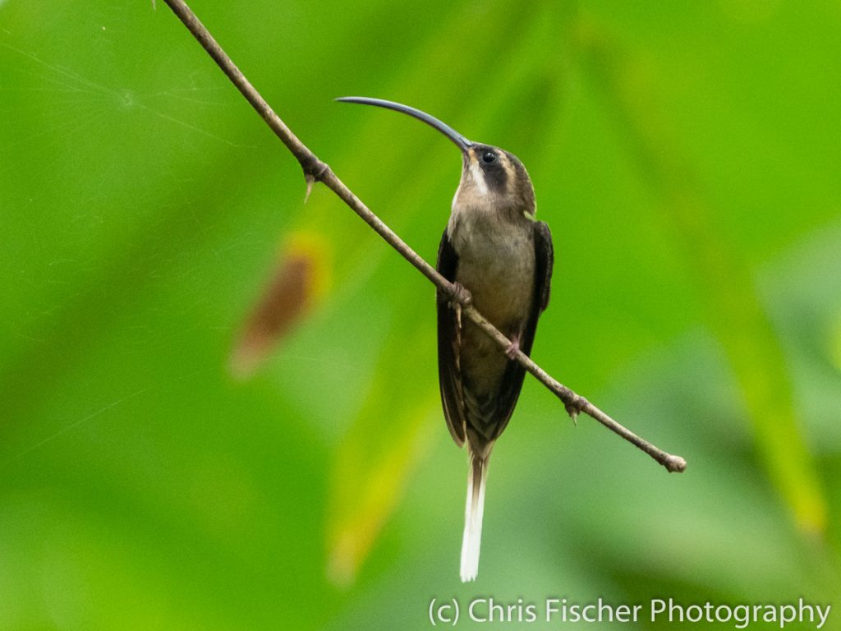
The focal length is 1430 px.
the hummingbird - width (mm) = 30
depth at the hummingbird (mm) = 400
